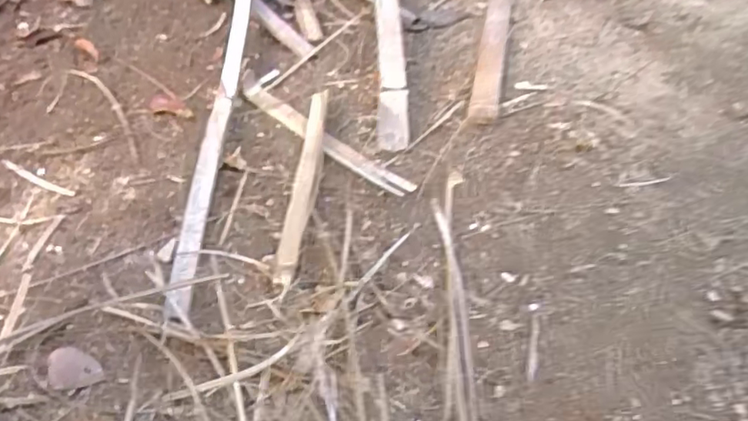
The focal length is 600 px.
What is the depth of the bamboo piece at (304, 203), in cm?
77.6
